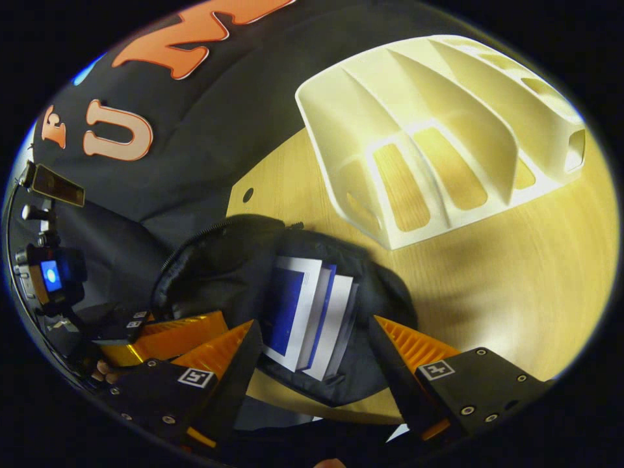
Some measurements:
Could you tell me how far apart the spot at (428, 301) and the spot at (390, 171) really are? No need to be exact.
About 21 cm.
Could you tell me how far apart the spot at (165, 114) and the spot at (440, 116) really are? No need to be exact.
About 62 cm.
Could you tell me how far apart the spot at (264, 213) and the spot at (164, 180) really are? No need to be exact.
About 48 cm.
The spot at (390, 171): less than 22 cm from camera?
no
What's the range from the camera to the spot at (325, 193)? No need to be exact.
It's about 35 cm away.
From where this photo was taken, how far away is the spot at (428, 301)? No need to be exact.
About 18 cm from the camera.
